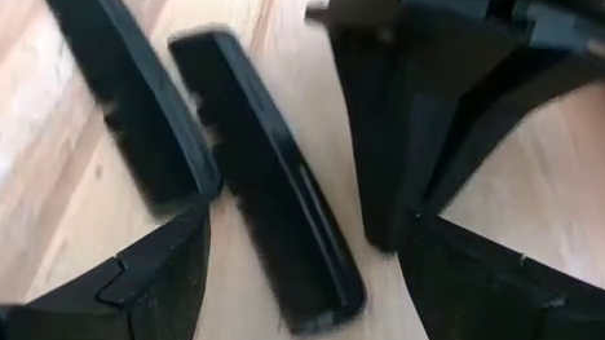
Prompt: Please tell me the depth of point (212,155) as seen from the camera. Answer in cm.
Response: 13.8cm

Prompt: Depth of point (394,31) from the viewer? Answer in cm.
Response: 10.3cm

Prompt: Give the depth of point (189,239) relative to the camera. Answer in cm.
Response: 8.3cm

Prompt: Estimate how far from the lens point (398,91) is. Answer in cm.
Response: 11.6cm

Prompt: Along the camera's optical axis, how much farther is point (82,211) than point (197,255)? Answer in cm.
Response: 3.0cm

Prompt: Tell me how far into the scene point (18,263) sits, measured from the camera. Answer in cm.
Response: 10.8cm

